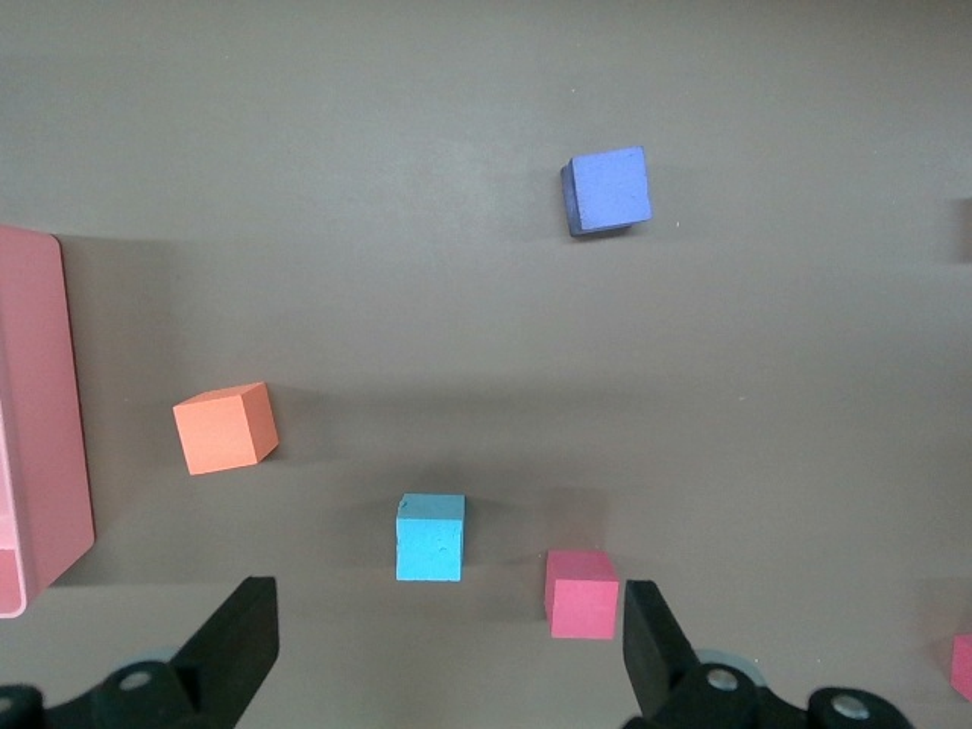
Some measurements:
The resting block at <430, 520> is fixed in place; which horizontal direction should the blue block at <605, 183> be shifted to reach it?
Left

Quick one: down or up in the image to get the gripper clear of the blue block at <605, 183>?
Down

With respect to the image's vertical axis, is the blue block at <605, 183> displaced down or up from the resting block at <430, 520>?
Up

